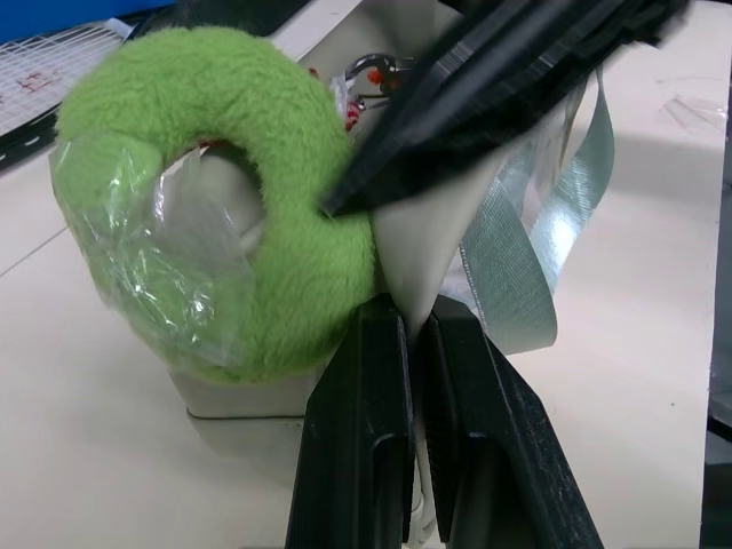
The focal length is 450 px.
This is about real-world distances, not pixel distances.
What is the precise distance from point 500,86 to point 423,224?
0.093 feet

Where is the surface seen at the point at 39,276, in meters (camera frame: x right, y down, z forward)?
(-0.196, -0.002, 0.267)

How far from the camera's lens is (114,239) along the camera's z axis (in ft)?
0.30

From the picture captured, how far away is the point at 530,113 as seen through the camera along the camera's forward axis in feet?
0.27

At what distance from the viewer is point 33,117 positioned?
0.37m

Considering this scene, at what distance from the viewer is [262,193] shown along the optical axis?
93 millimetres

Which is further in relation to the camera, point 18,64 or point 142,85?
point 18,64

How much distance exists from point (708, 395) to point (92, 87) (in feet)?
0.87

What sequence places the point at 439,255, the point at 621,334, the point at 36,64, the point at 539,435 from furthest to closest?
the point at 36,64, the point at 621,334, the point at 439,255, the point at 539,435

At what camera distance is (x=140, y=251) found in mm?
90

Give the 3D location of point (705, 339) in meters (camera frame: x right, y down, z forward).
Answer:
(0.174, 0.031, 0.228)

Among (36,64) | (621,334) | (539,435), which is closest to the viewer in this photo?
(539,435)

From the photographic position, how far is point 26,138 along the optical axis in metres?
0.34

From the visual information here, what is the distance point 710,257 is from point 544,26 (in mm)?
257

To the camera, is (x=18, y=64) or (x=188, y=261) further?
(x=18, y=64)

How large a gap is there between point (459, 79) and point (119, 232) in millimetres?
72

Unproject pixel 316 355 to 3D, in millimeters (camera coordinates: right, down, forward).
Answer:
(-10, 16, 94)

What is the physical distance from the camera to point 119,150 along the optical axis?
91mm

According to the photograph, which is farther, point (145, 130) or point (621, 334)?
point (621, 334)

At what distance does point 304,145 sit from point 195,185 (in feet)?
0.08

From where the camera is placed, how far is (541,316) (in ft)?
0.39

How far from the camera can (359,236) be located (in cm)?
9.1

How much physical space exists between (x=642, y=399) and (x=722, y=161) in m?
0.23
